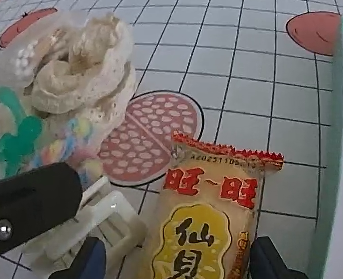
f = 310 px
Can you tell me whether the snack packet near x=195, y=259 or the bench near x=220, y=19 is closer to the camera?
Of the two, the snack packet near x=195, y=259 and the bench near x=220, y=19, the one nearest the camera is the snack packet.

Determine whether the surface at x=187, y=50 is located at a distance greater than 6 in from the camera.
Yes.

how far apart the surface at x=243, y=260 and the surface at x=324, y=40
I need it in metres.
The distance of the surface at x=243, y=260 from the surface at x=324, y=40 is about 0.181 m.

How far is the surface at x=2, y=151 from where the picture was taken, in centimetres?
The distance between the lens and the surface at x=2, y=151 is 15.7 cm.

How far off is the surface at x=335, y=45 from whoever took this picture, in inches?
The camera sees the surface at x=335, y=45 at a depth of 7.2 in.

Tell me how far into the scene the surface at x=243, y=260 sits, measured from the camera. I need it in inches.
The range from the camera to the surface at x=243, y=260 is 4.3 in.

